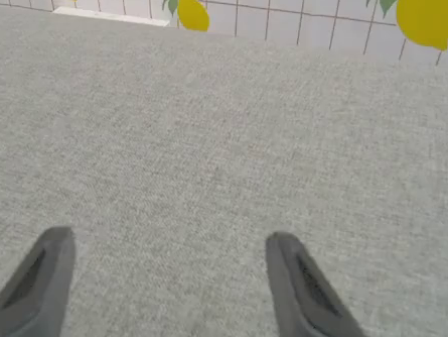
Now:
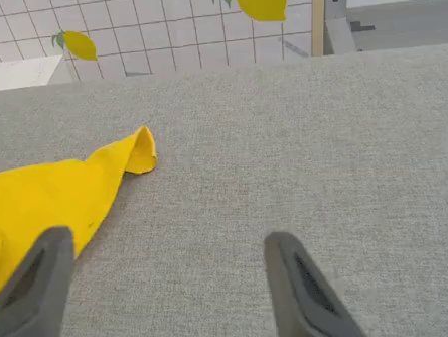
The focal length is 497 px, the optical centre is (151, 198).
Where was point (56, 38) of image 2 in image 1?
[169, 1]
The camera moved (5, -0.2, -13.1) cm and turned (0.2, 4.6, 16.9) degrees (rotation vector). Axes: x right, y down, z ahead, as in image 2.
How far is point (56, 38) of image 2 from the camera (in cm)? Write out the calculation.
Match in image 1: (169, 1)
Lens distortion: small
With the camera's turn undone = (169, 1) rotated by (-0.2, -4.6, -16.9) degrees = (72, 11)
Parallax in y = 11 - 38 = -27 px
Pixels from centre = 11 - 198 = -187 px
Depth = (focal length × move down - pixels from centre × move ahead) / parallax = (497 × (-0.2) - (-187) × (-13.1)) / (-27) = (-99.4 - 2449.7) / (-27) = -2549.1 / (-27) = 94.4 cm
